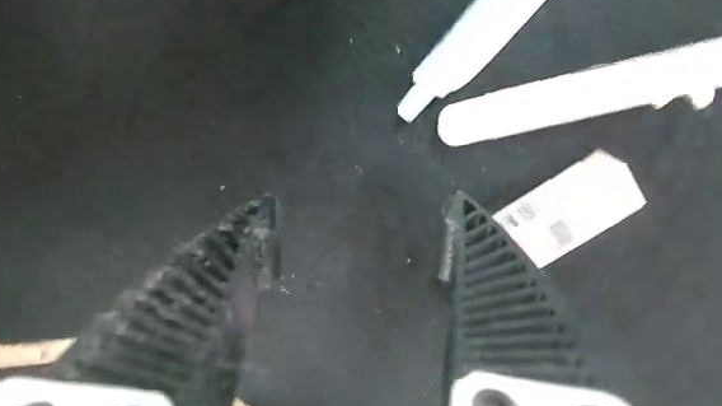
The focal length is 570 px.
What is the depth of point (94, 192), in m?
0.180
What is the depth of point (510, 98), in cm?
17.5
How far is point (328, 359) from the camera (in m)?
0.200
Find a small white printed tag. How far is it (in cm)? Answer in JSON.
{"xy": [568, 209], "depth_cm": 17.5}
